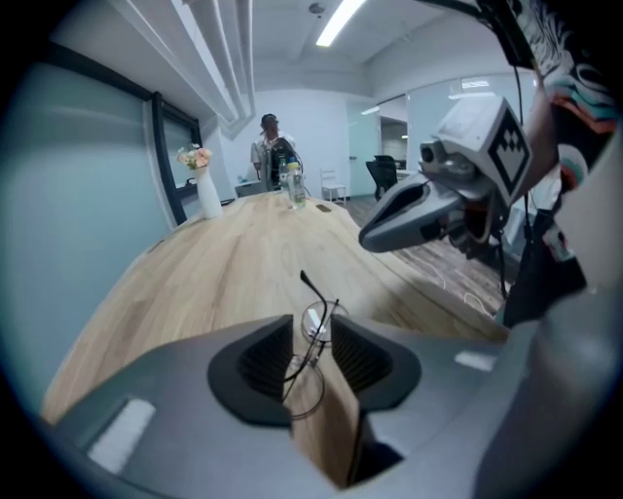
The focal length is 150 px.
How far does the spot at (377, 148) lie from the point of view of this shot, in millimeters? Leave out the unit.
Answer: 3071
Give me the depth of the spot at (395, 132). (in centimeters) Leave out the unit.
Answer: 257.6
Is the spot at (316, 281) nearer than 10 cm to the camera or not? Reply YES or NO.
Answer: NO
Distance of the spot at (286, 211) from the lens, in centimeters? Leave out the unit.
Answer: 56.5
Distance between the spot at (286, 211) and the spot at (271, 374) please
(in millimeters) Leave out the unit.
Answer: 542
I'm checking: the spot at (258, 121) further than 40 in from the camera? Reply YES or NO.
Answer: YES
